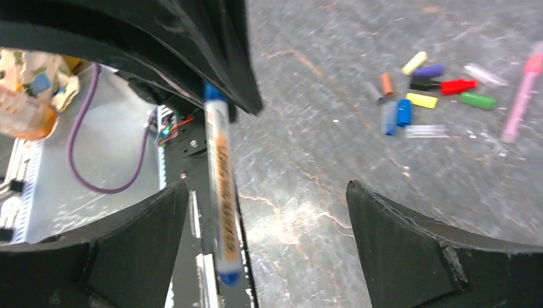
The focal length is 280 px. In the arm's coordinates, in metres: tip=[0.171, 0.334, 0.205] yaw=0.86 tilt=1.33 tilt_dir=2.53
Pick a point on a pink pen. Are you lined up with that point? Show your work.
Pink pen: pixel (521, 102)
Spot straight below the gripper: (334, 234)
Error right in the image ≈ 0.206 m
Error up in the image ≈ 0.117 m
Image right, in the arm's axes = (cos(yaw), sin(yaw)) = (cos(0.86), sin(0.86)) = (0.652, 0.758)
Image up, in the arm's axes = (-sin(yaw), cos(yaw)) = (-0.758, 0.652)
Move = error right × image right + error up × image up = 0.206 × (0.652, 0.758) + 0.117 × (-0.758, 0.652) = (0.046, 0.232) m
Goal = tip + move = (0.171, 0.334) + (0.046, 0.232) = (0.217, 0.566) m
Distance to move = √(0.046² + 0.232²) = 0.237 m
Lined up (within 0.02 m)? 0.237 ≥ 0.02, so no
